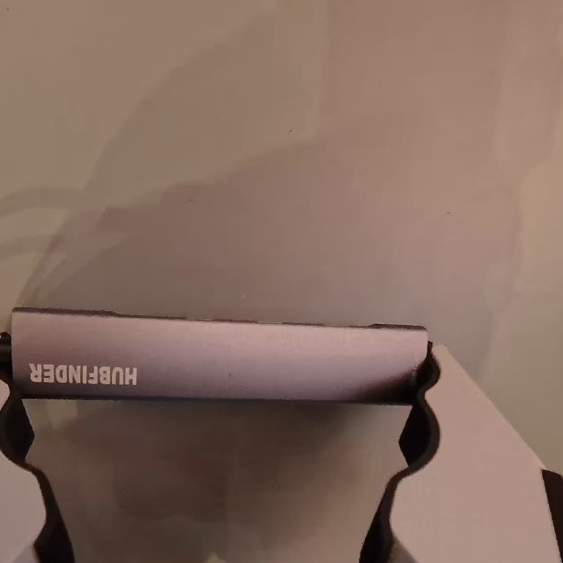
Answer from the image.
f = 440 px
Q1. Distance of the spot at pixel (x=363, y=175) from camera < 0.063 metres? Write 1 for yes and 0 for no.
A1. 0

Q2. Distance of the spot at pixel (x=231, y=521) from camera < 0.29 metres? Write 1 for yes and 0 for no.
A2. 1

Q3. Distance of the spot at pixel (x=93, y=462) from camera < 0.07 metres? Write 1 for yes and 0 for no.
A3. 0

Q4. Distance of the spot at pixel (x=294, y=21) from camera < 0.2 metres? Write 1 for yes and 0 for no.
A4. 1

Q5. Distance of the spot at pixel (x=201, y=204) from camera < 0.088 metres? Write 1 for yes and 0 for no.
A5. 0

Q6. Distance of the spot at pixel (x=432, y=43) from camera < 0.09 metres? Write 1 for yes and 0 for no.
A6. 0

